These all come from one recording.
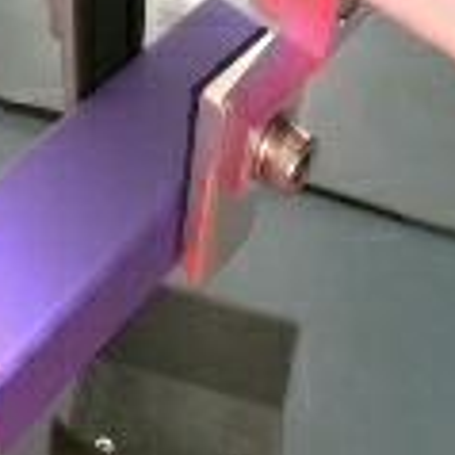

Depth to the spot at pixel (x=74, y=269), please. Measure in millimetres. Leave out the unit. 131
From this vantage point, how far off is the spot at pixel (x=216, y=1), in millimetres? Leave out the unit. 189
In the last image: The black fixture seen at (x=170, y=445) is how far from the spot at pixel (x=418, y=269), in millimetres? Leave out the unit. 218
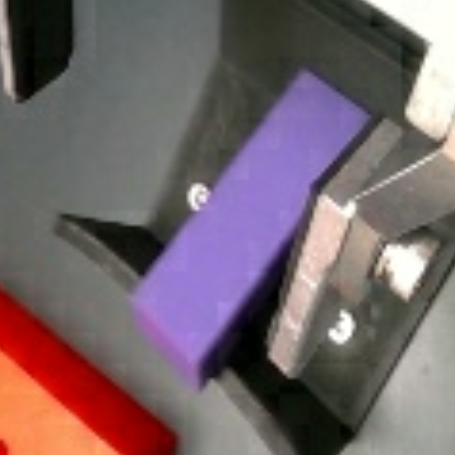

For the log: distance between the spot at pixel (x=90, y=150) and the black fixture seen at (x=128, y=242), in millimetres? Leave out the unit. 75
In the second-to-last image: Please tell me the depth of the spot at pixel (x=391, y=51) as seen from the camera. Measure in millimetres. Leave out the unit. 464
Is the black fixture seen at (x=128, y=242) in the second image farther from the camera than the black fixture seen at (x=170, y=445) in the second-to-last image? no
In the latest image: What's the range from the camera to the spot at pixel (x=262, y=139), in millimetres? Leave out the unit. 237
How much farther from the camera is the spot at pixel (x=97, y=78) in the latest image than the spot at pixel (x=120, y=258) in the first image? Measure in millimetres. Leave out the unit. 180
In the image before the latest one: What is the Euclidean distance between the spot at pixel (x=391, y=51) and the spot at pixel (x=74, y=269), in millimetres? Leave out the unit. 378
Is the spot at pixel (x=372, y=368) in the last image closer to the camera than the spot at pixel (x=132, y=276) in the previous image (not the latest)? no
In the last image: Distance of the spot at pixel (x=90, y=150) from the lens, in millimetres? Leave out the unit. 317
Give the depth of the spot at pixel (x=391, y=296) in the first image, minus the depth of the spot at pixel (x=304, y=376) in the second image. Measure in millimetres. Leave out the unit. 172
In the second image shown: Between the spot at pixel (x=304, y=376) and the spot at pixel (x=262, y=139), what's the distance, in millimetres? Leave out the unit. 79
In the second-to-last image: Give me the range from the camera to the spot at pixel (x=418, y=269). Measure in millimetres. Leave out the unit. 453
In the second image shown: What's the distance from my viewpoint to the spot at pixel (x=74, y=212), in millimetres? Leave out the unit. 319
